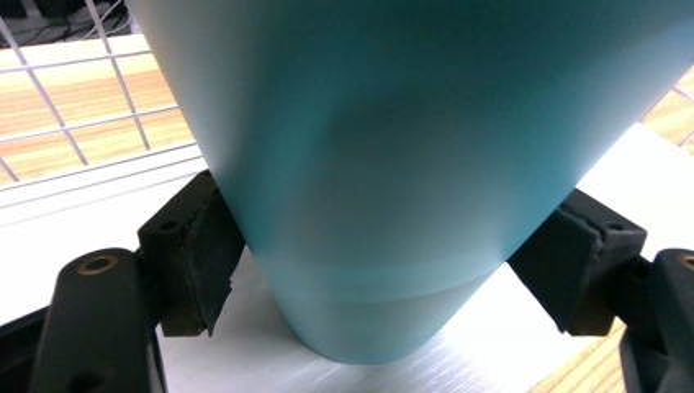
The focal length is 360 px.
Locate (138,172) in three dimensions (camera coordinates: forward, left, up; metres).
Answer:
(0.157, 0.093, 0.011)

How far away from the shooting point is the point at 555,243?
0.080 m

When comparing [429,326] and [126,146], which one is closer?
[429,326]

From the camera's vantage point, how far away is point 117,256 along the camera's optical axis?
6.8 cm

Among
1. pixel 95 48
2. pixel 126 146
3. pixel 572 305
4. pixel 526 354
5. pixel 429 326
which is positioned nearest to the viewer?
pixel 572 305

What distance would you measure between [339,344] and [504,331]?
6.2cm

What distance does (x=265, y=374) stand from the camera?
0.108m

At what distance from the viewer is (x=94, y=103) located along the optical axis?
20.0 cm

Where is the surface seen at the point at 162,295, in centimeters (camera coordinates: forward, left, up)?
(7.3, 3.8, -2.0)

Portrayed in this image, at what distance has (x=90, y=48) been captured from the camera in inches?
9.19

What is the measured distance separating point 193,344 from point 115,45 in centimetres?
22.3

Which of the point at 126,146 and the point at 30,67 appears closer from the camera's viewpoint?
the point at 30,67

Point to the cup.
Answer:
[385, 164]

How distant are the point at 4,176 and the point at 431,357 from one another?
0.194 meters

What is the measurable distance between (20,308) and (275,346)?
84 millimetres

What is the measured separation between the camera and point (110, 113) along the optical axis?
196 millimetres

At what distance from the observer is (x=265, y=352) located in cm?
11.2

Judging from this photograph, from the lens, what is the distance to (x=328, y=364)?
11.2 centimetres
